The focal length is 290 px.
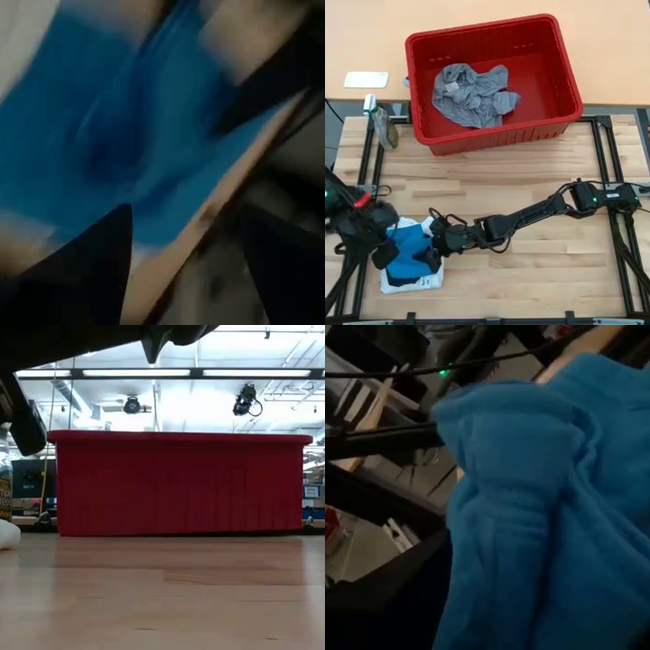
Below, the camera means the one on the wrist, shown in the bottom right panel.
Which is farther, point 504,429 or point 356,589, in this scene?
point 504,429

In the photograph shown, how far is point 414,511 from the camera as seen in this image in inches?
13.99

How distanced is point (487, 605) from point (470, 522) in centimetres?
2.4

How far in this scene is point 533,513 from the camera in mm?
85

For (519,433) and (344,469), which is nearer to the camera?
(519,433)

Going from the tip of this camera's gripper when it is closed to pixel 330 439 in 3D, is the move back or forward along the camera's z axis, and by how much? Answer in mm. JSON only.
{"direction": "forward", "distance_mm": 185}

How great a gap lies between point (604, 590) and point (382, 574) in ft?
0.182

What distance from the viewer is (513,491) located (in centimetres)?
8.7

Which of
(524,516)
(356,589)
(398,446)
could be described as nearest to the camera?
(356,589)

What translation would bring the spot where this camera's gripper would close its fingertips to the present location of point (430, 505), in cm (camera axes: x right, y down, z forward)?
(-8.5, 0.4, 25.9)

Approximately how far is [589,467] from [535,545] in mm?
30

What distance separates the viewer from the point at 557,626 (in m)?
0.080

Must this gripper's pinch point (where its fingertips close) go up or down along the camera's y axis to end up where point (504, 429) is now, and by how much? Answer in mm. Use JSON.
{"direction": "up", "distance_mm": 37}

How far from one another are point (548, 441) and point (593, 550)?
0.035 m

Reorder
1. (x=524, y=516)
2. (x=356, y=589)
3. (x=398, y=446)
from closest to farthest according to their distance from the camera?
(x=356, y=589) < (x=524, y=516) < (x=398, y=446)

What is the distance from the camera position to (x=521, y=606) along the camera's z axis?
82mm

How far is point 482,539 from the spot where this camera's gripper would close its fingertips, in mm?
29

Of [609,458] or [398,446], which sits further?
[398,446]

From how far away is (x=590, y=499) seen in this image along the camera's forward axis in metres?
0.083

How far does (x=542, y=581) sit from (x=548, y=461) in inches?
1.39

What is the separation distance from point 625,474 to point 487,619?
0.060m

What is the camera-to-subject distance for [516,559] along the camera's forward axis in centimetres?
8.2

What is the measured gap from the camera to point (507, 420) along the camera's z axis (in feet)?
0.308

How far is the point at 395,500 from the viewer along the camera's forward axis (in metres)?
0.344

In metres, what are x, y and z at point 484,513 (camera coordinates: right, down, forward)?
(-0.001, 0.008, 0.088)

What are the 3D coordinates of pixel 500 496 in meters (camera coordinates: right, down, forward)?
(0.004, 0.003, 0.088)

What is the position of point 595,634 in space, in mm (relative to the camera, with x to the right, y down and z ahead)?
(28, 39, 76)
